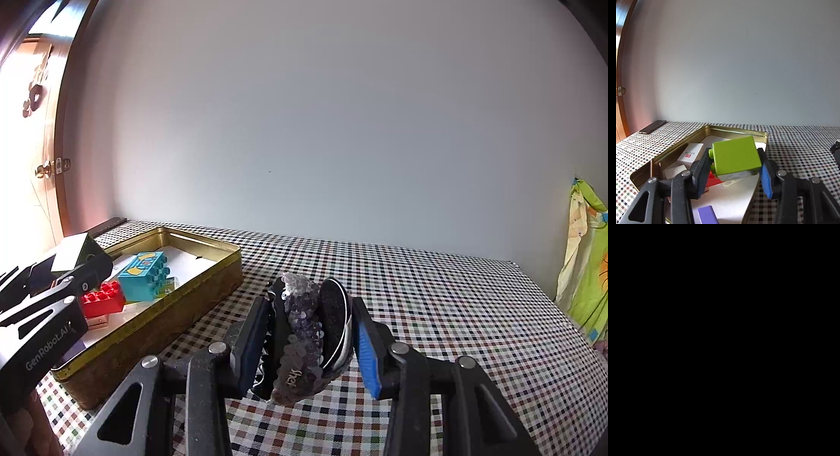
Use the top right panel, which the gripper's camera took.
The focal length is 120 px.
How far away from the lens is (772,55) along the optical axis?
436mm

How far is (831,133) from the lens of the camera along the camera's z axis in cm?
36.9

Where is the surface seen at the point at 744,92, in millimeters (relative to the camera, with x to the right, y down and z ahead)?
(70, -82, 484)

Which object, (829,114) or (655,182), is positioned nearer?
(655,182)

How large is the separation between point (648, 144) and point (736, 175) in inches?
14.14

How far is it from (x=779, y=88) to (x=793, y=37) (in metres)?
0.257

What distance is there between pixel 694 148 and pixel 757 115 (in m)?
0.328

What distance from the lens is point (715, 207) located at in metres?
0.137

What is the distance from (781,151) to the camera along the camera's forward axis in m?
0.301

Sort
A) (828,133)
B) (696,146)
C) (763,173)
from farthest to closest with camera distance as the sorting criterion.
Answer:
1. (828,133)
2. (696,146)
3. (763,173)

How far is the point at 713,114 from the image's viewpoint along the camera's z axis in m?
0.520

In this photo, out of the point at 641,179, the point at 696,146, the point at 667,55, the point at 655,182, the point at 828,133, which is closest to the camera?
the point at 655,182

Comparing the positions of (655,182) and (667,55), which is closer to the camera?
(655,182)

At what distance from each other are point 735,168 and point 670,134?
37.9cm

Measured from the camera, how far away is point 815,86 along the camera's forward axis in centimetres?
41.7

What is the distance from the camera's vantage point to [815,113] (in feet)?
1.447

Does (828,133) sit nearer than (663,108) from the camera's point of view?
Yes

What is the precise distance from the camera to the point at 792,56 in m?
0.416

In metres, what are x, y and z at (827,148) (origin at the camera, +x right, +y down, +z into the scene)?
(0.336, 0.116, 0.279)

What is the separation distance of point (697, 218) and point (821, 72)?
0.650m

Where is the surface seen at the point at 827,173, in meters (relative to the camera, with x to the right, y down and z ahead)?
(0.239, 0.143, 0.175)

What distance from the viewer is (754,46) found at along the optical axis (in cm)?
43.8

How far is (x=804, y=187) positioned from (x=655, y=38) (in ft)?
2.577
